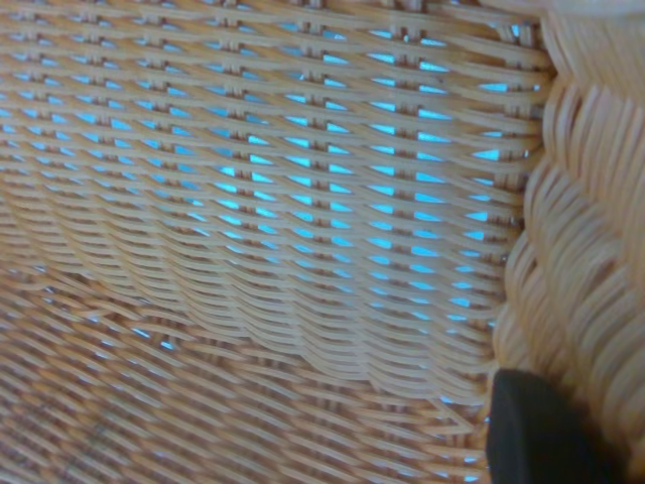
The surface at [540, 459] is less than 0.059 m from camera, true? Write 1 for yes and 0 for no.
0

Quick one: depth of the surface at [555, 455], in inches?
3.6 in

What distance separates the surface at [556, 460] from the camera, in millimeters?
90 mm

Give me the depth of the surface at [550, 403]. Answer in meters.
0.105 m

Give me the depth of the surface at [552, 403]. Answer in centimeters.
10.5 cm

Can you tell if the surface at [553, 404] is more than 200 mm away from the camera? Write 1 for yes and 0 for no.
0

